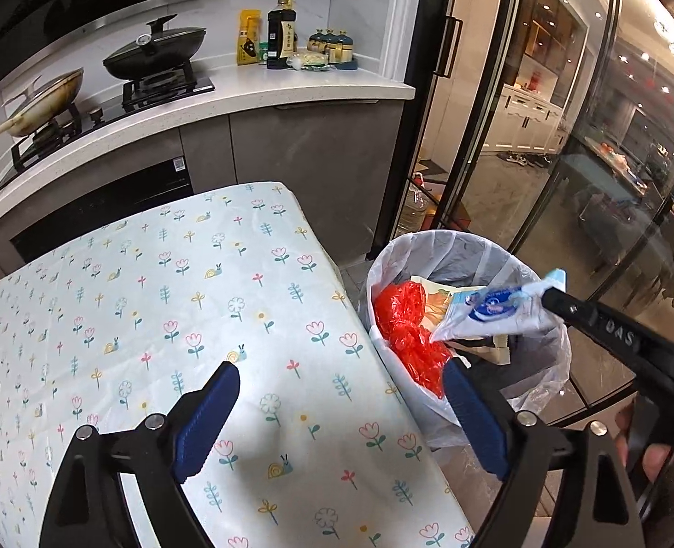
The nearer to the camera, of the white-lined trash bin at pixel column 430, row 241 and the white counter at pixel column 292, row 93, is the white-lined trash bin.
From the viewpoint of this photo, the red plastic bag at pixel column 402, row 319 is 11.6 in away.
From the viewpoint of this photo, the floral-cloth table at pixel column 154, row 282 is 10.1 in away.
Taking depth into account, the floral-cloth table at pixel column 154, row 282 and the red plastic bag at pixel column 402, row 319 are 10.6 in apart.
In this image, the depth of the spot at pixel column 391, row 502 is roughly 5.9 in.
